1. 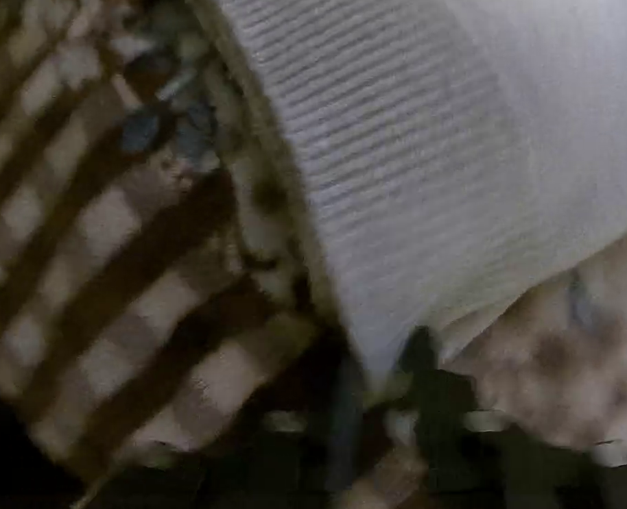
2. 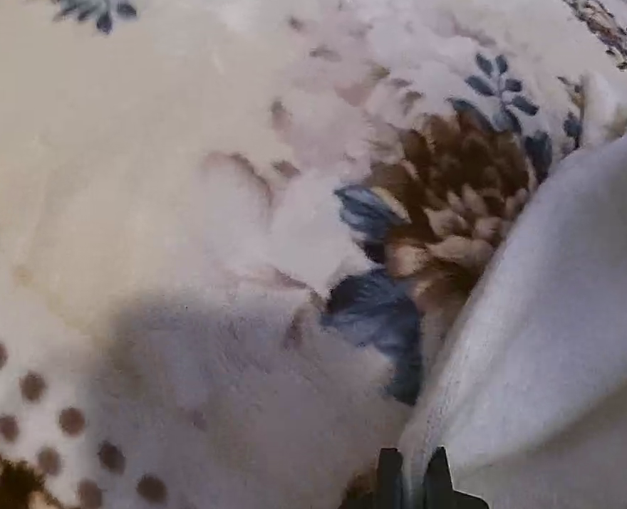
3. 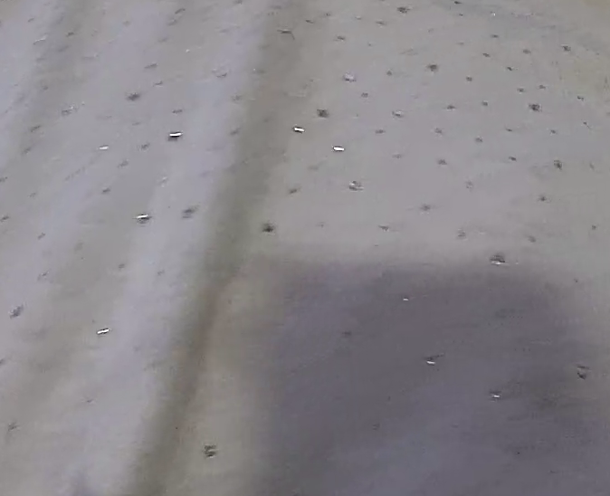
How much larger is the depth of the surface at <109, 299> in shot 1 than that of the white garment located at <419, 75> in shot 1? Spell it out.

Three centimetres.

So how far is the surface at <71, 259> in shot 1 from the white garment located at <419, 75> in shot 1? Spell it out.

Eleven centimetres.

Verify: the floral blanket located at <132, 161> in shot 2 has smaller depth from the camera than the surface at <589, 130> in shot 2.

Yes.

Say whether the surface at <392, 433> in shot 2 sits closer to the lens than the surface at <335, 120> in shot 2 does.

Yes.

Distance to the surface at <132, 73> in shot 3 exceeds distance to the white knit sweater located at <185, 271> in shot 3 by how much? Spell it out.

Four centimetres.

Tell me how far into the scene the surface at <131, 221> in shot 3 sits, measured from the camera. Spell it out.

Twenty centimetres.

